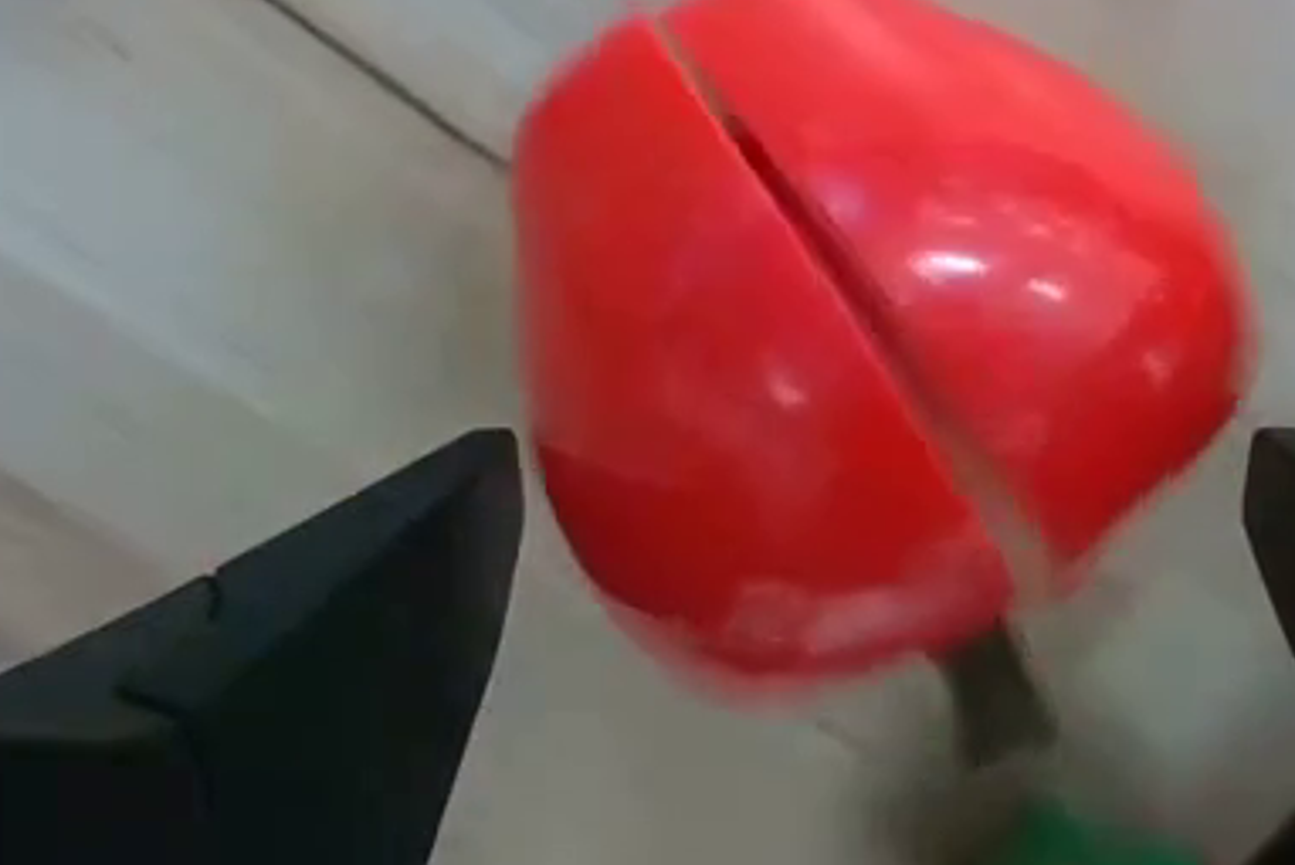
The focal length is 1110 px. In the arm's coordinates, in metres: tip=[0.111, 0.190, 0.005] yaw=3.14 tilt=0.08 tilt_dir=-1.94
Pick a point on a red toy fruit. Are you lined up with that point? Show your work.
Red toy fruit: pixel (866, 323)
Spot straight below the gripper: (921, 476)
Offset right in the picture ~ -0.008 m
Offset up in the picture ~ 0.025 m
Picture right, in the arm's axes = (cos(yaw), sin(yaw)) = (cos(3.14), sin(3.14)) = (-1.000, 0.002)
Picture up, in the arm's axes = (-sin(yaw), cos(yaw)) = (-0.002, -1.000)
Move = offset right * picture right + offset up * picture up = -0.008 * (-1.000, 0.002) + 0.025 * (-0.002, -1.000) = (0.008, -0.025) m
New position = tip + move = (0.111, 0.190) + (0.008, -0.025) = (0.119, 0.165) m
Distance to move = sqrt(0.008**2 + (-0.025)**2) = 0.026 m
Lined up (within 0.02 m)? 0.026 >= 0.02, so no
